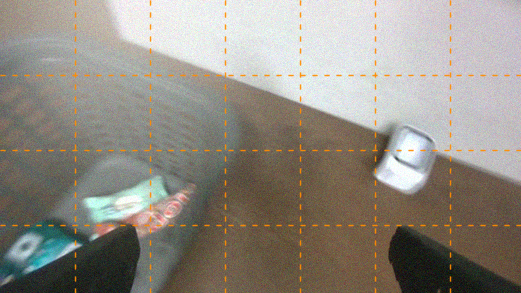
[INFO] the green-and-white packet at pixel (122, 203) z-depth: 0.45 metres.
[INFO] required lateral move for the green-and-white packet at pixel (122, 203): Left.
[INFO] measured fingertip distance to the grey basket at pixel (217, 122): 0.23 metres.
